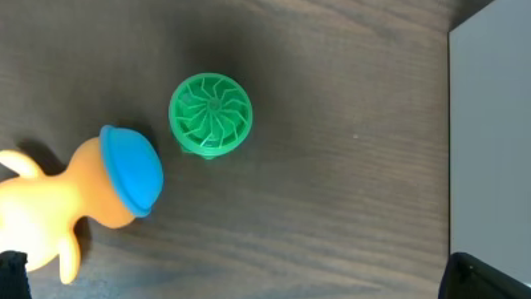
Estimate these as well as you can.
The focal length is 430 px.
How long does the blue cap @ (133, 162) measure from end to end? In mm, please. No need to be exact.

Roughly 46 millimeters

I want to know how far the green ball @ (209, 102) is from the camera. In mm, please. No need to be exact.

Roughly 264 millimeters

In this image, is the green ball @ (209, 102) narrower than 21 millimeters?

No

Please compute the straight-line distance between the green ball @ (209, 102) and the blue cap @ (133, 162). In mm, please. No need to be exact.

Roughly 61 millimeters

